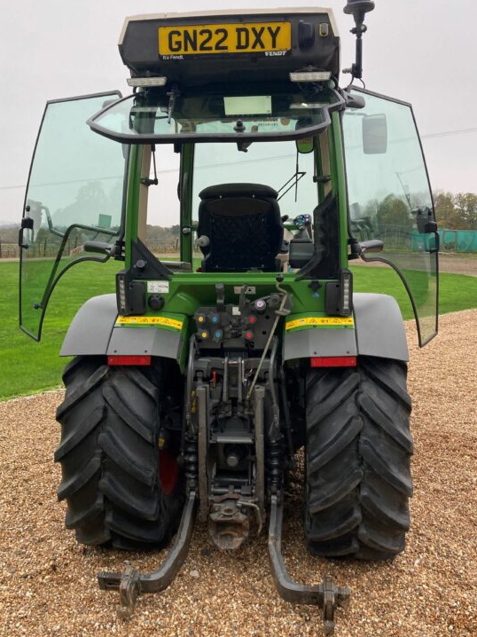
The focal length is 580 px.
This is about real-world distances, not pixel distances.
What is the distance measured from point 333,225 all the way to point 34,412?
4.10 meters

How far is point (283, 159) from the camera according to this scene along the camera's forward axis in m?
3.68

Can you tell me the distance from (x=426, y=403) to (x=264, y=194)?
3.52 m

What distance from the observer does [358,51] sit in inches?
120

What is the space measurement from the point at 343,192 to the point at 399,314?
742mm

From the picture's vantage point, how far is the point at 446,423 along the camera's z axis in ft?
18.0

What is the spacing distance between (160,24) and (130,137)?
1.86ft

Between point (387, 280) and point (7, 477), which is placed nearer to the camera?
point (7, 477)

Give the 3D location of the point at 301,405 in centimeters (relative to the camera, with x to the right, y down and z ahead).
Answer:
(35, 48, 325)

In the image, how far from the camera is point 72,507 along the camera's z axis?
2849 millimetres

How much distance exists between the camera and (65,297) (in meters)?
14.8

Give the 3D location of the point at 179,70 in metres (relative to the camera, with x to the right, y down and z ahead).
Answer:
(-0.29, -1.22, 2.82)

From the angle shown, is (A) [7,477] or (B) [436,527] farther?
(A) [7,477]

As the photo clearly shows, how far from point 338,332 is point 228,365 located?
1.90ft

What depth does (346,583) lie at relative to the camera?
9.31 ft

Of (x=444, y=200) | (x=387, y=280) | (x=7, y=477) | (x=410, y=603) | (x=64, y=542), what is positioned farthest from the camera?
(x=444, y=200)

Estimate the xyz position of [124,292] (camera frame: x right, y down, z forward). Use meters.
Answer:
(-0.60, -0.14, 3.00)

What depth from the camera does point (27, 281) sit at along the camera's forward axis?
3662mm

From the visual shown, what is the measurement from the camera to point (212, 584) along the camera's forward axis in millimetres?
2842

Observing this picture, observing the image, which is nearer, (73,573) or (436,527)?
(73,573)

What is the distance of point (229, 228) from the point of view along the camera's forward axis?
3699mm

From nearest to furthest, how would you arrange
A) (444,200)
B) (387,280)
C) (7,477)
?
(7,477)
(387,280)
(444,200)

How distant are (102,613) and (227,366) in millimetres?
1268
